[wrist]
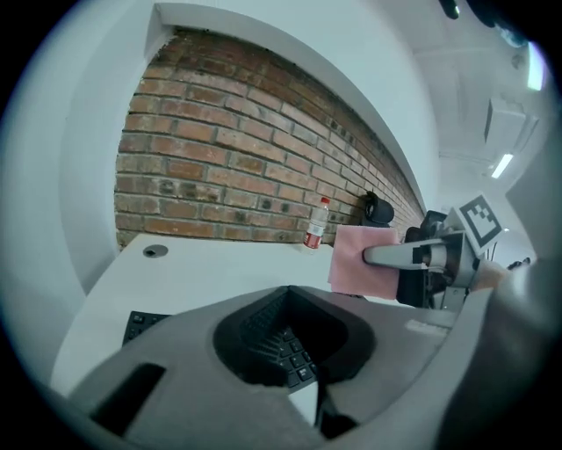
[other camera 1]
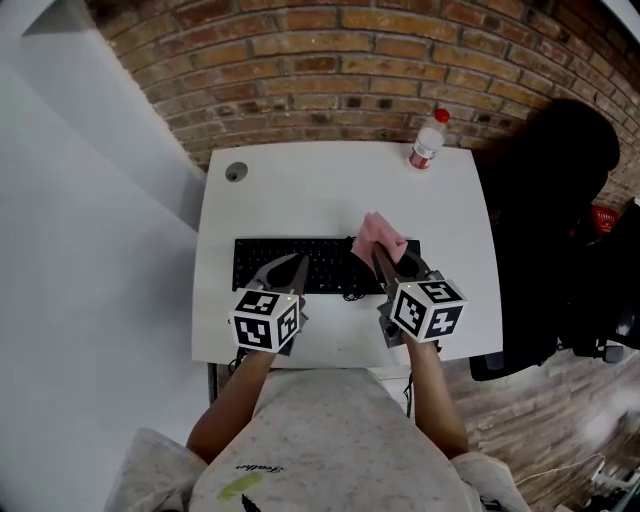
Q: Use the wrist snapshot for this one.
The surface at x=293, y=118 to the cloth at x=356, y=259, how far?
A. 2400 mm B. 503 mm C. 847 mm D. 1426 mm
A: B. 503 mm
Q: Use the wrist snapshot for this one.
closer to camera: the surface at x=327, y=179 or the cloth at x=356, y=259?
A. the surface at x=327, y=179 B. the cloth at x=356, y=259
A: B. the cloth at x=356, y=259
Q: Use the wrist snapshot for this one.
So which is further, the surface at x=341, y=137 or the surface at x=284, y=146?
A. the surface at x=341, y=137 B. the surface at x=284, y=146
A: A. the surface at x=341, y=137
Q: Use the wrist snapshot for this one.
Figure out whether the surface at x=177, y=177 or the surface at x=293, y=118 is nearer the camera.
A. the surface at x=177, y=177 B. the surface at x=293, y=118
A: A. the surface at x=177, y=177
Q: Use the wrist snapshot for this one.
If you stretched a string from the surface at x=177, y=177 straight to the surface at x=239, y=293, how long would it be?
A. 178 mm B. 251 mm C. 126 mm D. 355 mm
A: D. 355 mm
